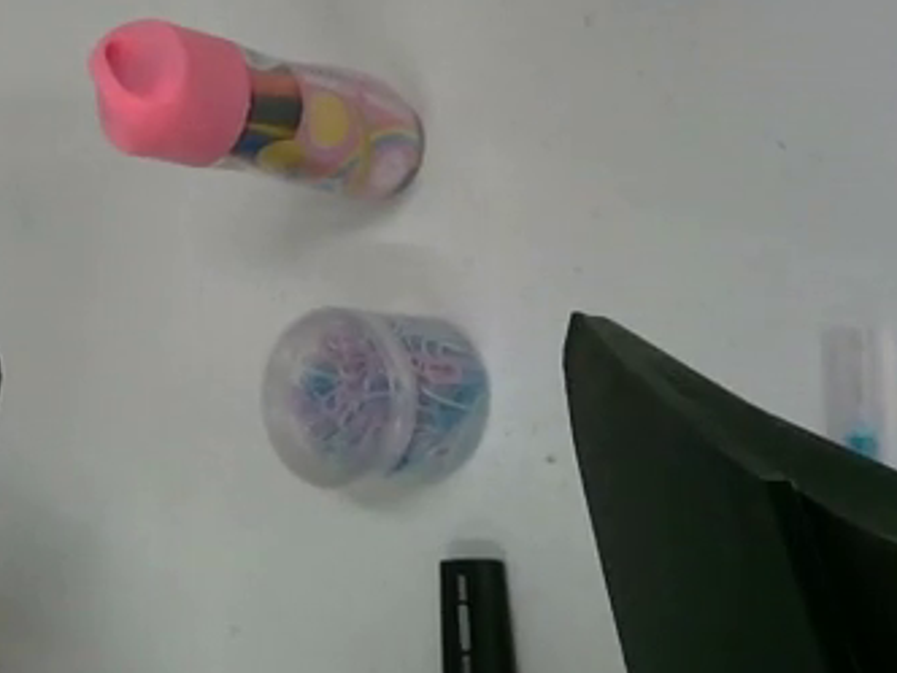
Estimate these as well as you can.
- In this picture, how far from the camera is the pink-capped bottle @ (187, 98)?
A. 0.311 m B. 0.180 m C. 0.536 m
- A
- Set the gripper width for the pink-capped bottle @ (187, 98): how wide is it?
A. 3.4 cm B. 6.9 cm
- A
